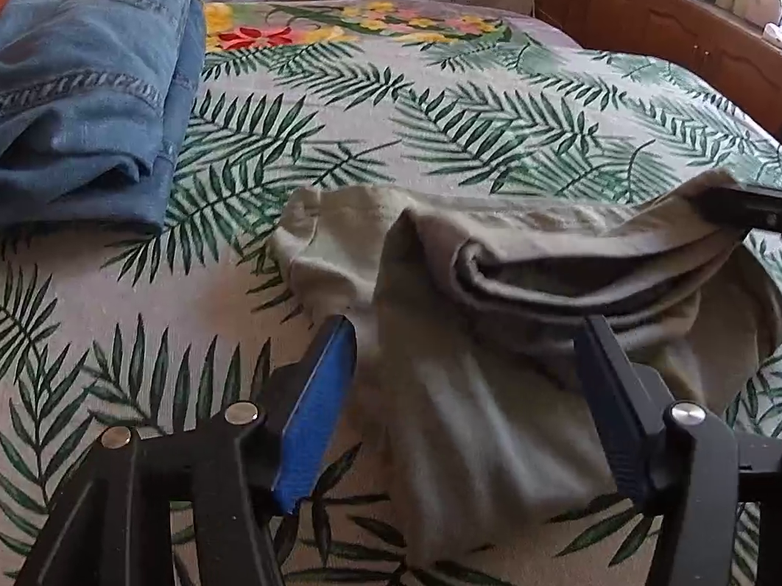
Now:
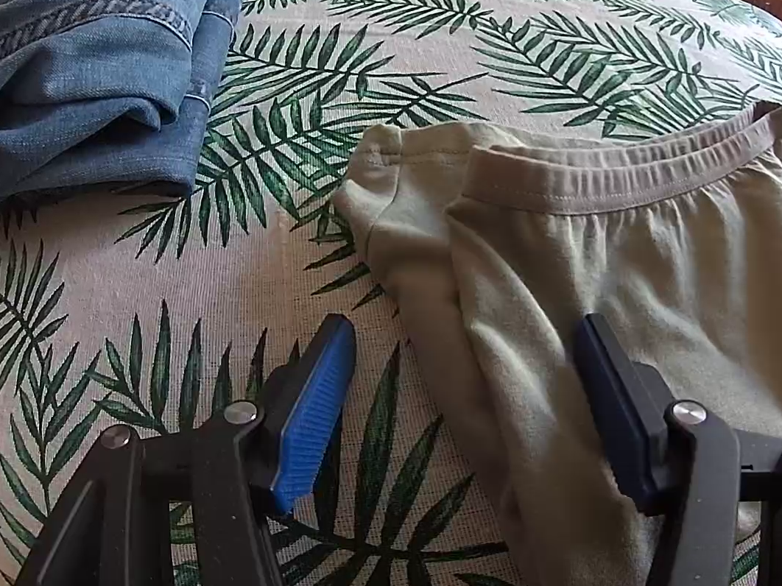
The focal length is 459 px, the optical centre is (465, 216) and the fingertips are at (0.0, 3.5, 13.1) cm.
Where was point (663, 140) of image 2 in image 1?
[541, 197]
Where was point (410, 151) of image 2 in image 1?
[326, 206]
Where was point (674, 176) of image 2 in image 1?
[548, 228]
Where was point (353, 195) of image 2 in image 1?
[281, 238]
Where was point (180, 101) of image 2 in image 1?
[154, 159]
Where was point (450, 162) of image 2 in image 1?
[354, 215]
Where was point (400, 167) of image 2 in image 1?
[318, 218]
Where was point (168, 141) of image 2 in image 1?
[144, 191]
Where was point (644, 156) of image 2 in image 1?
[523, 212]
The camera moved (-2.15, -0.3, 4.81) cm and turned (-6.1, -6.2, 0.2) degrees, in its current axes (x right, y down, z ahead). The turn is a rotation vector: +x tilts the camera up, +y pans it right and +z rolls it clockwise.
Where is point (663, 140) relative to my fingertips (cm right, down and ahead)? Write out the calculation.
In image 1: (541, 197)
Lens distortion: too large to triangulate
Depth ≈ 14.7 cm
Right of the camera ≈ 6.9 cm
Down from the camera ≈ -2.6 cm
Offset = (right, down, depth) − fingertips = (6.9, -2.6, 14.7) − (0.0, 3.5, 13.1) = (6.9, -6.1, 1.6) cm
Between the fingers? no
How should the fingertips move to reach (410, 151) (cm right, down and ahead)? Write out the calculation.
In image 1: (326, 206)
Lens distortion: too large to triangulate
Depth ≈ 15.0 cm
Right of the camera = (x − centre x) × depth / focal length = (410 − 465) × 15.0 / 459 = -1.8 cm
Down from the camera = (y − centre y) × depth / focal length = (151 − 216) × 15.0 / 459 = -2.1 cm
Offset = (right, down, depth) − fingertips = (-1.8, -2.1, 15.0) − (0.0, 3.5, 13.1) = (-1.8, -5.6, 1.9) cm
Between the fingers? no
